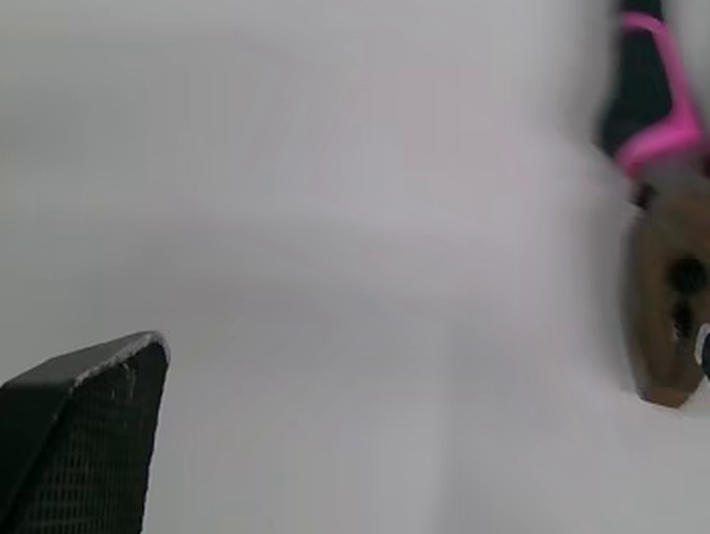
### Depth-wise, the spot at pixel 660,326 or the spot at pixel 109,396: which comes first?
the spot at pixel 109,396

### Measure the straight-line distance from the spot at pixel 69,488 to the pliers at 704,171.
approximately 14.9 centimetres

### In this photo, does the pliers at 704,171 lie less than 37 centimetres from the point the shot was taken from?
yes

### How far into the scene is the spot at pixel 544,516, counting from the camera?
approximately 15.3 centimetres

